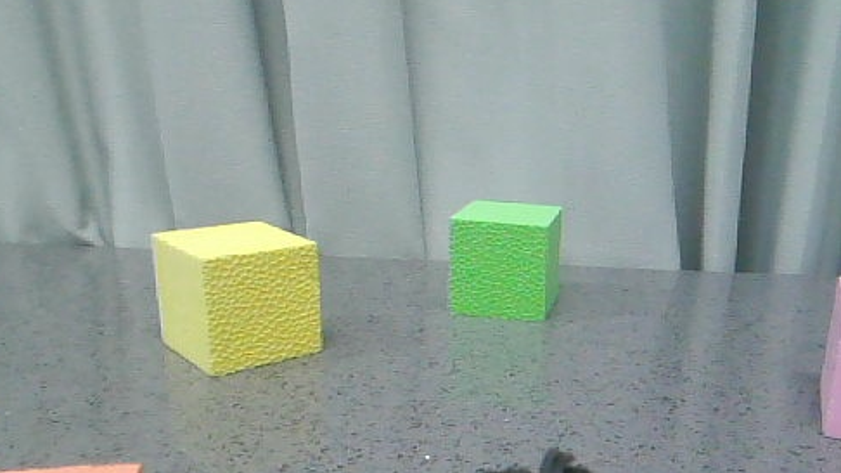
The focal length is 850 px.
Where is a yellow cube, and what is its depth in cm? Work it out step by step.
Location: (237, 283)
Edges: (160, 306), (318, 289)
Size in pixels = sqrt((318 - 160)**2 + (306 - 289)**2) = 159 px
True size ~ 8.1 cm
Depth = focal length * true size / size in pixels = 850 * 8.1 / 159 = 43.3 cm
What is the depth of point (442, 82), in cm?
61.5
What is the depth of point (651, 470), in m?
0.344
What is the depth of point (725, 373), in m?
0.448
